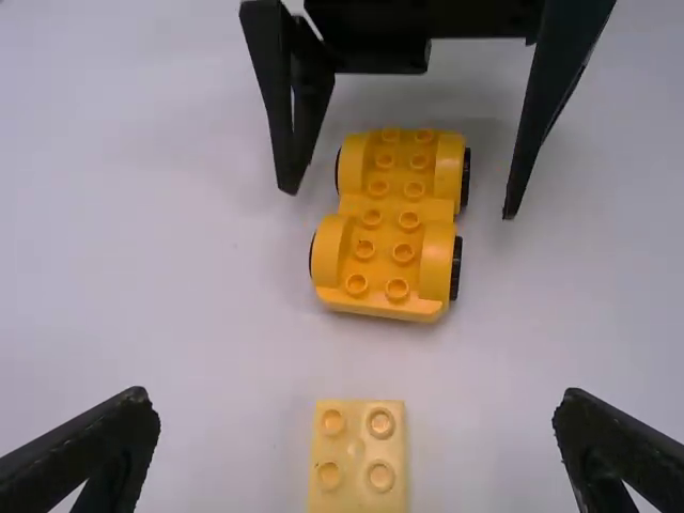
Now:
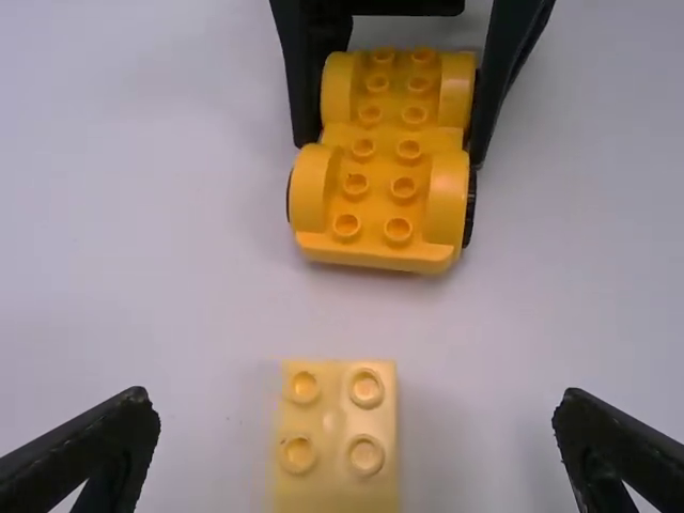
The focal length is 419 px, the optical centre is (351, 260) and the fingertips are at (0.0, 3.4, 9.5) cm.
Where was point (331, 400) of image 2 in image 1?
[353, 432]
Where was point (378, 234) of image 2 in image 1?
[382, 292]
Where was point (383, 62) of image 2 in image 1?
[390, 141]
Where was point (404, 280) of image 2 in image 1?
[405, 327]
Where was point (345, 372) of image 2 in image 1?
[364, 410]
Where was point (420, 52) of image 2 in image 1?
[421, 133]
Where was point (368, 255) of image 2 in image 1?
[374, 308]
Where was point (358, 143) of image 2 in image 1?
[367, 213]
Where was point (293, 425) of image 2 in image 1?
[324, 452]
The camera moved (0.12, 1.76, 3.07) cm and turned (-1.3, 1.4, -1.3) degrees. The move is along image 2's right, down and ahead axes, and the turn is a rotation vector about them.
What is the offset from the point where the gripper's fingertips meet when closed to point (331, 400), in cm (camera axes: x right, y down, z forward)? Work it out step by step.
Match in image 1: (353, 432)
Lens distortion: small
With the camera's turn undone = (353, 432) rotated by (1.3, -1.4, 1.3) degrees = (339, 421)
Disparity in y = 421 - 400 = 21 px
Pixels from centre = 421 - 260 = 161 px
Depth = (focal length · move down - pixels from centre · move ahead) / disparity = (419 · 1.76 - 161 · 3.07) / 21 = (737.44 - 494.27) / 21 = 243.17 / 21 = 11.6 cm
Right of the camera = (x - centre x) · depth / focal length = (331 - 351) · 11.6 / 419 = -0.6 cm
Down from the camera = (y - centre y) · depth / focal length = (400 - 260) · 11.6 / 419 = 3.9 cm
From the fingertips = (right, down, depth) - fingertips = (-0.6, 3.9, 11.6) - (0.0, 3.4, 9.5) = (-0.6, 0.5, 2.1) cm
Between the fingers? no
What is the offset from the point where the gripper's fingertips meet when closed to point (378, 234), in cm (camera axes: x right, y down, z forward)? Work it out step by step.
Match in image 1: (382, 292)
Lens distortion: small
With the camera's turn undone = (382, 292) rotated by (1.3, -1.4, 1.3) degrees = (371, 283)
Disparity in y = 283 - 234 = 49 px
Pixels from centre = 283 - 260 = 23 px
Depth = (focal length · move down - pixels from centre · move ahead) / disparity = (419 · 1.76 - 23 · 3.07) / 49 = (737.44 - 70.61) / 49 = 666.83 / 49 = 13.6 cm
Right of the camera = (x - centre x) · depth / focal length = (378 - 351) · 13.6 / 419 = 0.9 cm
Down from the camera = (y - centre y) · depth / focal length = (234 - 260) · 13.6 / 419 = -0.8 cm
From the fingertips = (right, down, depth) - fingertips = (0.9, -0.8, 13.6) - (0.0, 3.4, 9.5) = (0.9, -4.2, 4.1) cm
Between the fingers? no
